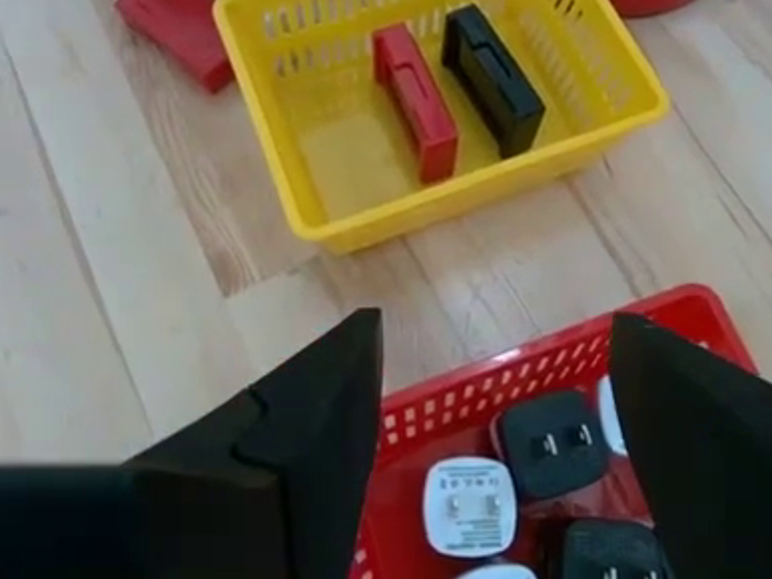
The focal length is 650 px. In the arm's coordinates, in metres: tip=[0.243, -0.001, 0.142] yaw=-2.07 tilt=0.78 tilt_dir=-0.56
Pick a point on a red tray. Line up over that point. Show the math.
Red tray: at (439, 414)
Where the gripper would land: (443, 438)
Error right in the image ≈ -0.003 m
Error up in the image ≈ 0.005 m
Image right, in the arm's axes = (cos(yaw), sin(yaw)) = (cos(-2.07), sin(-2.07)) = (-0.479, -0.878)
Image up, in the arm's axes = (-sin(yaw), cos(yaw)) = (0.878, -0.479)
Move = error right * image right + error up * image up = -0.003 * (-0.479, -0.878) + 0.005 * (0.878, -0.479) = (0.006, 0.000) m
New position = tip + move = (0.243, -0.001) + (0.006, 0.000) = (0.249, -0.001) m
Distance to move = sqrt(0.006^2 + 0.000^2) = 0.006 m
Lined up before moving (within 0.02 m)? 0.006 < 0.02, so yes
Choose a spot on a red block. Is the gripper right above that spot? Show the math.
Red block: at (164, 6)
Where the gripper would land: (443, 438)
Error right in the image ≈ -0.132 m
Error up in the image ≈ 0.189 m
Image right, in the arm's axes = (cos(yaw), sin(yaw)) = (cos(-2.07), sin(-2.07)) = (-0.479, -0.878)
Image up, in the arm's axes = (-sin(yaw), cos(yaw)) = (0.878, -0.479)
Move = error right * image right + error up * image up = -0.132 * (-0.479, -0.878) + 0.189 * (0.878, -0.479) = (0.229, 0.025) m
New position = tip + move = (0.243, -0.001) + (0.229, 0.025) = (0.472, 0.024) m
Distance to move = sqrt(0.229^2 + 0.025^2) = 0.230 m
Lined up (within 0.02 m)? 0.230 >= 0.02, so no
